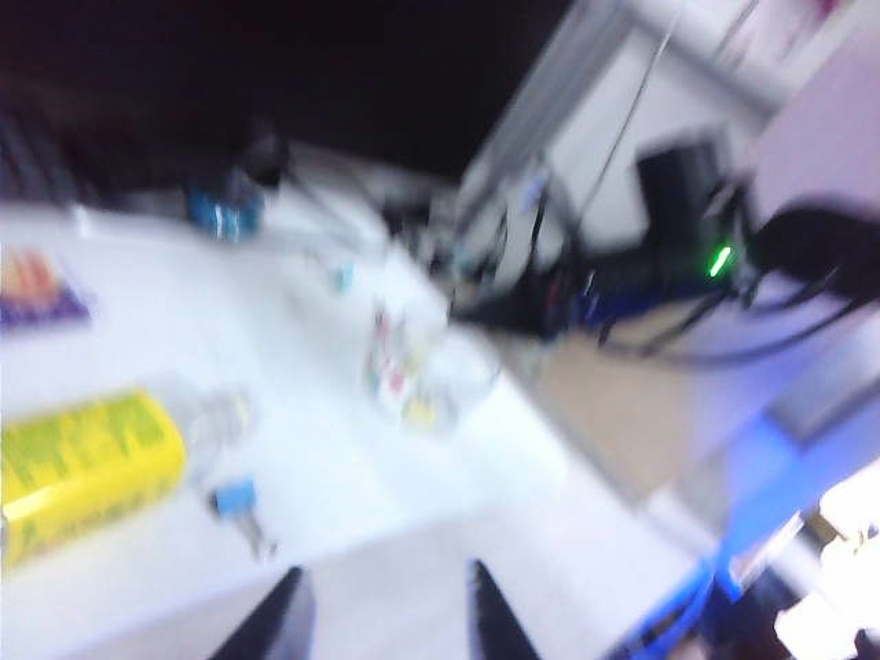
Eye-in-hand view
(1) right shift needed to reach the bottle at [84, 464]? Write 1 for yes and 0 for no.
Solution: 0
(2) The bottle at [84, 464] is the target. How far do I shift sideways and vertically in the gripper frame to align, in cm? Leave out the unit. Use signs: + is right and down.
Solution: (-15.4, 10.6)
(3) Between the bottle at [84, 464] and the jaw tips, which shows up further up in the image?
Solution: the bottle at [84, 464]
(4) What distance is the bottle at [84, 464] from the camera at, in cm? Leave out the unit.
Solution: 27.7
